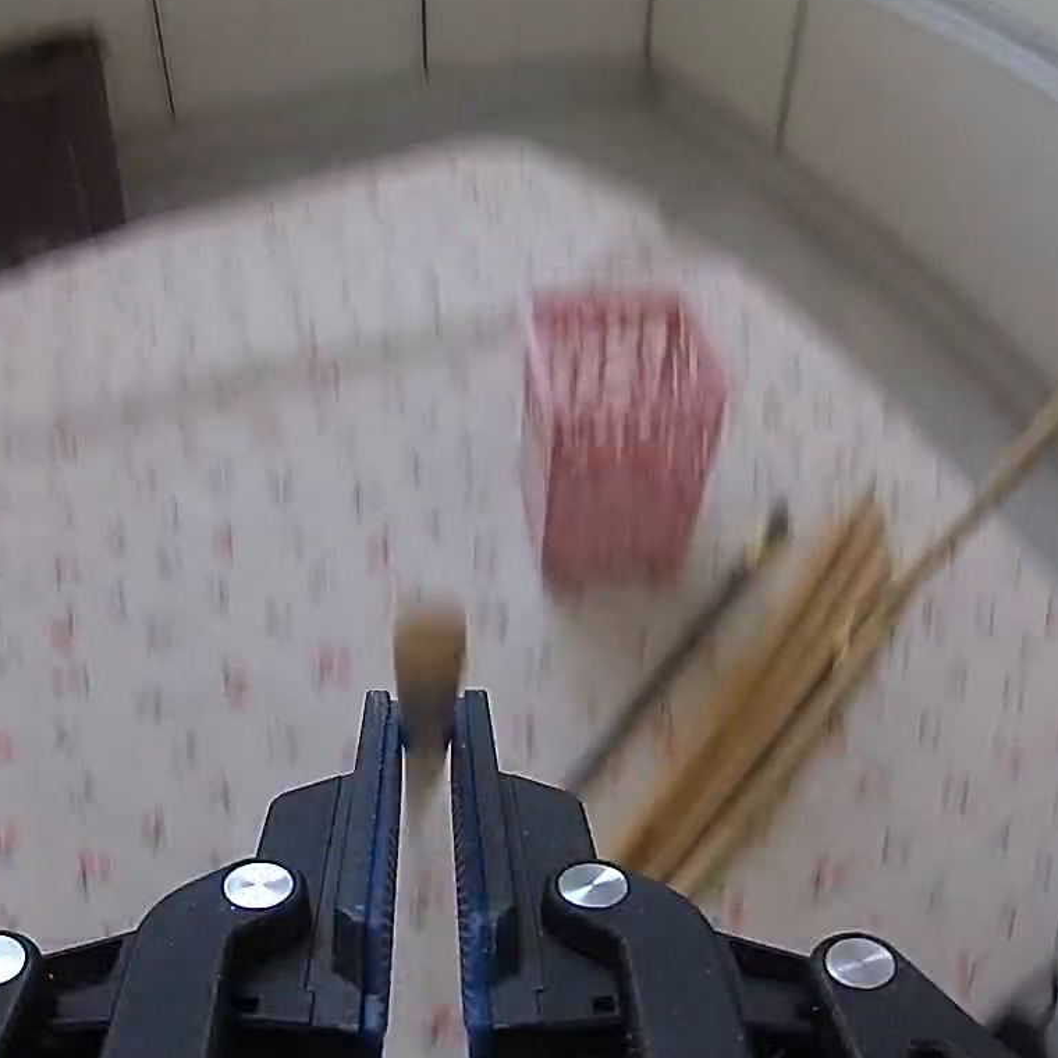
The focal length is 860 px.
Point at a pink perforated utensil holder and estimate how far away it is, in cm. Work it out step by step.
Position in the image: (621, 369)
Opposite edges: (625, 290), (625, 577)
Size in pixels = 577 - 290 = 287 px
True size: about 12.4 cm
Depth = focal length * true size / size in pixels = 860 * 12.4 / 287 = 37.2 cm
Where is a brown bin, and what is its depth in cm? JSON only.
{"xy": [17, 119], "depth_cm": 83.3}
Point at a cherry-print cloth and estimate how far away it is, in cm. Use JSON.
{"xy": [119, 539], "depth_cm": 41.1}
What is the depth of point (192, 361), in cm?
49.4
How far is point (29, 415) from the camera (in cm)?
47.5
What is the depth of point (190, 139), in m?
1.212
